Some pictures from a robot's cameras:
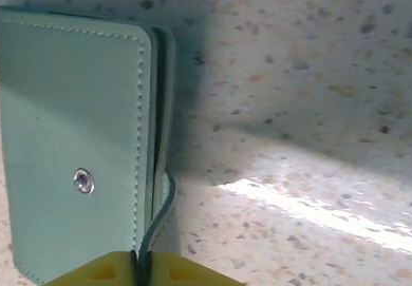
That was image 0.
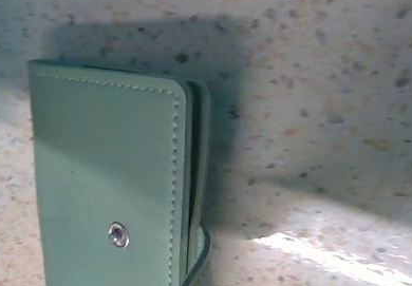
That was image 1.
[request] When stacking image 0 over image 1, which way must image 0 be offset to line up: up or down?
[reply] Down
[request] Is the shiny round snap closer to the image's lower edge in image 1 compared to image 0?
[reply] Yes
